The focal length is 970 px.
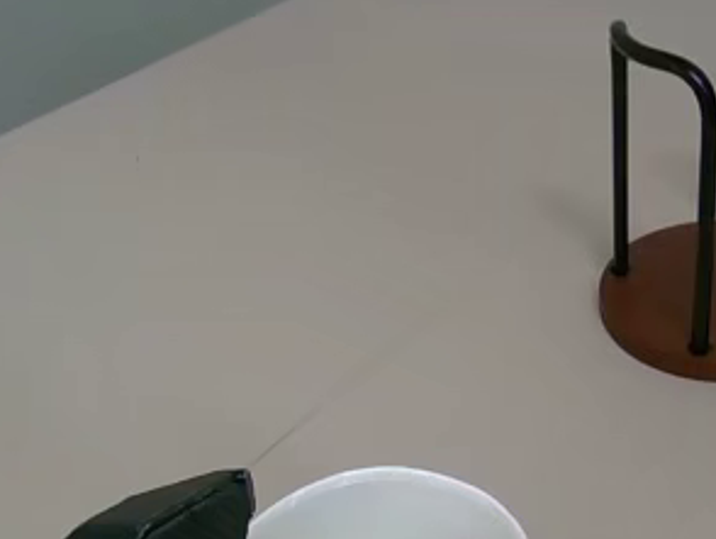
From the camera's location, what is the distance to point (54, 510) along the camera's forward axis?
0.349 metres

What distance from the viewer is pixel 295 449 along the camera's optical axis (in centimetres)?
35.5

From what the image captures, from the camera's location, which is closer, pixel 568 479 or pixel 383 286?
pixel 568 479

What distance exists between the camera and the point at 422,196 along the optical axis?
48.8 centimetres

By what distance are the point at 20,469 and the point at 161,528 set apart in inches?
12.41

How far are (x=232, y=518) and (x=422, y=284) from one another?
0.334 metres

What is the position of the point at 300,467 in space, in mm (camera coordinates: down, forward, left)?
(72, 347, 20)

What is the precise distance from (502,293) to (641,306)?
61 mm

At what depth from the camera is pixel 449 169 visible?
1.658 feet

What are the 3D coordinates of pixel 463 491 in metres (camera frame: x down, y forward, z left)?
(0.051, 0.217, -0.024)

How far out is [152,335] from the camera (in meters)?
0.428

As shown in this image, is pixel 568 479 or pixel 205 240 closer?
pixel 568 479

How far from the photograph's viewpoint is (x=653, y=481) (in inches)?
12.36

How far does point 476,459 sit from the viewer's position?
0.336 metres

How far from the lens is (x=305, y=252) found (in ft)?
1.518

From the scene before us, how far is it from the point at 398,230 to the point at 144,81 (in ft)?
1.007

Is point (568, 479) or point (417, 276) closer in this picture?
point (568, 479)

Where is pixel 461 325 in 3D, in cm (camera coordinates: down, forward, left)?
(2.4, 39.9, -4.3)

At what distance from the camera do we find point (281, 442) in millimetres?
359

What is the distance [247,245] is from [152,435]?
13.0 cm

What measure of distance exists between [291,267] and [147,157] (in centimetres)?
16.4
